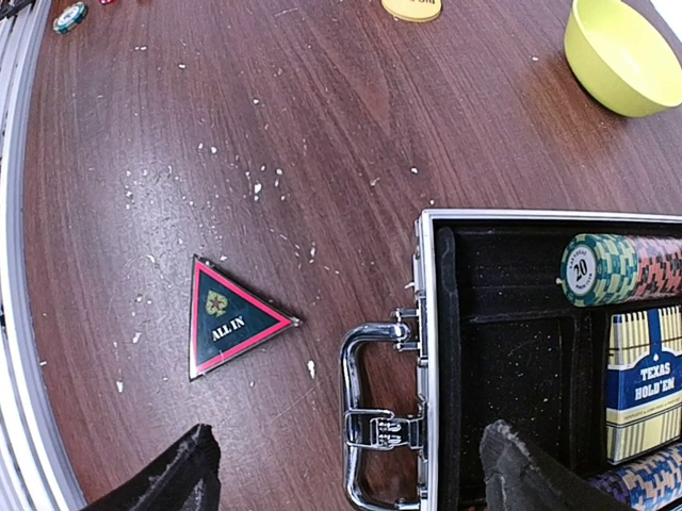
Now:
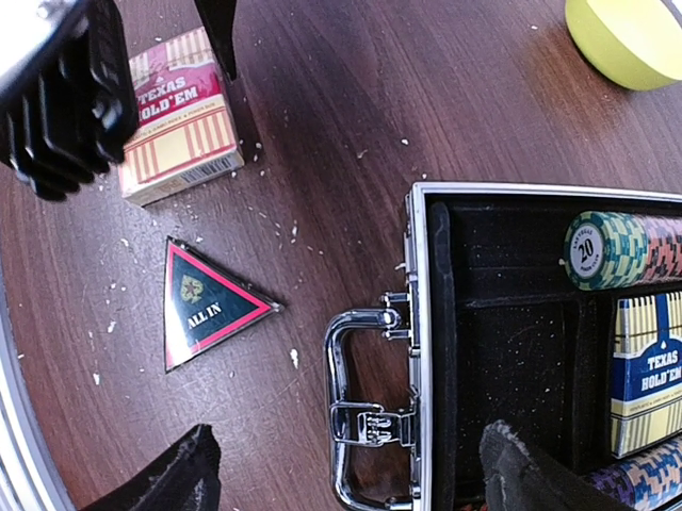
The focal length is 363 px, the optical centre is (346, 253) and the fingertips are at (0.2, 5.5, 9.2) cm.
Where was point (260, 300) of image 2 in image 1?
[281, 315]
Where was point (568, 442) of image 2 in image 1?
[566, 449]
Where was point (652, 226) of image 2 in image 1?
[643, 246]
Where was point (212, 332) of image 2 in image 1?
[235, 344]
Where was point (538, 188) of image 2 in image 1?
[537, 214]
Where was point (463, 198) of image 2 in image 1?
[467, 223]
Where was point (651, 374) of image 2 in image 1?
[644, 384]
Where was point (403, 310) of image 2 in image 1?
[412, 324]
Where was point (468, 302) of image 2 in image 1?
[471, 318]
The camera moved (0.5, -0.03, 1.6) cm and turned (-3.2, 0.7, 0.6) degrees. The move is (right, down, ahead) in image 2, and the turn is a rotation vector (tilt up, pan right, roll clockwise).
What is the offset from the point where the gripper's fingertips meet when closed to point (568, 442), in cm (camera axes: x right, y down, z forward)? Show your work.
Same point in image 1: (566, 449)
Lens distortion: too large to triangulate
Estimated depth ≈ 15.2 cm
Right of the camera ≈ 12.1 cm
Down from the camera ≈ 10.3 cm
Offset = (right, down, depth) − fingertips = (12.1, 10.3, 15.2) − (0.2, 5.5, 9.2) = (11.9, 4.8, 6.0) cm
Would the fingertips close on that exact spot? no
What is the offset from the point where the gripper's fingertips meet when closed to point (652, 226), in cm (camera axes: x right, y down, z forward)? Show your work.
Same point in image 1: (643, 246)
Lens distortion: too large to triangulate
Estimated depth ≈ 14.0 cm
Right of the camera ≈ 15.8 cm
Down from the camera ≈ -1.4 cm
Offset = (right, down, depth) − fingertips = (15.8, -1.4, 14.0) − (0.2, 5.5, 9.2) = (15.6, -6.9, 4.8) cm
Would the fingertips close on that exact spot? no
